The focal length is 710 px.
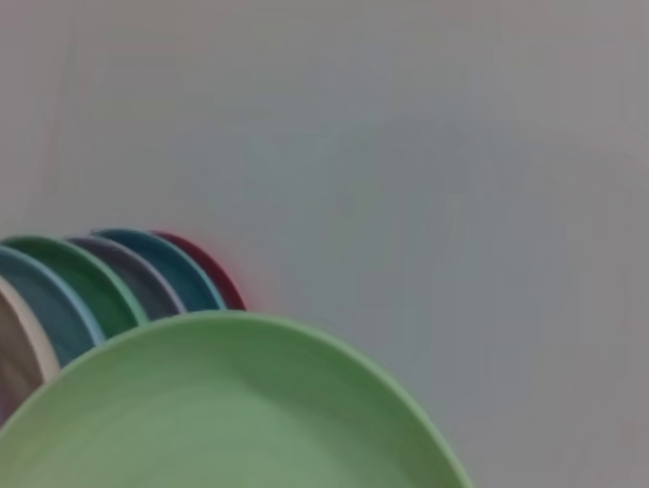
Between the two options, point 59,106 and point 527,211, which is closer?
point 527,211

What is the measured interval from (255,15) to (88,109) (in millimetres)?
165

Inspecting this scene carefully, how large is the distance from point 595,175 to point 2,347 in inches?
13.22

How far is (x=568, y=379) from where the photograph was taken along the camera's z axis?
421 millimetres

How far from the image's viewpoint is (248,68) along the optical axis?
1.691 ft

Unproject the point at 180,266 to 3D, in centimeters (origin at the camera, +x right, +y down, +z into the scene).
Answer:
(-9.8, 1.6, 48.7)

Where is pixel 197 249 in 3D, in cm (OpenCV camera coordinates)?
(-9.5, 0.4, 53.0)

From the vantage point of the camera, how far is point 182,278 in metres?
0.480

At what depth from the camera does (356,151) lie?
18.91 inches

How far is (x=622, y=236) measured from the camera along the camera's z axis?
410 mm

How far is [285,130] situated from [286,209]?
0.056 metres

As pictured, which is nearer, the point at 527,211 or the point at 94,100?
the point at 527,211

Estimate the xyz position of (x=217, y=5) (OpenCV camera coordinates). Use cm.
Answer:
(-7.8, -17.4, 52.5)

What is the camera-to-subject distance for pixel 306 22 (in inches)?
19.47

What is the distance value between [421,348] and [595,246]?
124 mm

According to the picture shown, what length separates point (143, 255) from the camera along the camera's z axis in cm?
48.8

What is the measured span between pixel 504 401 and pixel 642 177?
0.154 metres

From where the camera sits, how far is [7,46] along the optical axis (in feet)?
1.993

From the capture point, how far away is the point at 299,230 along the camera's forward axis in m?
0.498

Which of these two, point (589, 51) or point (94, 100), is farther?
point (94, 100)

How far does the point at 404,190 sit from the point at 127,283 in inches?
7.35
